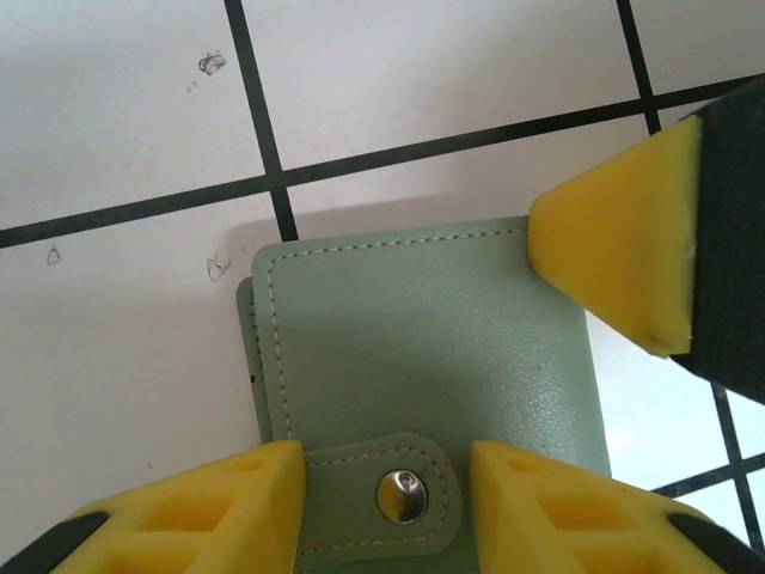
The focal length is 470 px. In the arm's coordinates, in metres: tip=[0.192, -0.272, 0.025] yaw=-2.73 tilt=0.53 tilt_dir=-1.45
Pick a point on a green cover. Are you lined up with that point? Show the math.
Green cover: pixel (428, 334)
Going straight down, the gripper lands at: (387, 462)
Gap right in the image ≈ 0.009 m
Gap up in the image ≈ 0.026 m
Image right, in the arm's axes = (cos(yaw), sin(yaw)) = (cos(-2.73), sin(-2.73)) = (-0.916, -0.400)
Image up, in the arm's axes = (-sin(yaw), cos(yaw)) = (0.400, -0.916)
Move = gap right · image right + gap up · image up = 0.009 · (-0.916, -0.400) + 0.026 · (0.400, -0.916) = (0.002, -0.027) m
New position = tip + move = (0.192, -0.272) + (0.002, -0.027) = (0.194, -0.299) m
Length of the move = √(0.002² + (-0.027)²) = 0.027 m
Lined up (within 0.02 m)? 0.027 ≥ 0.02, so no
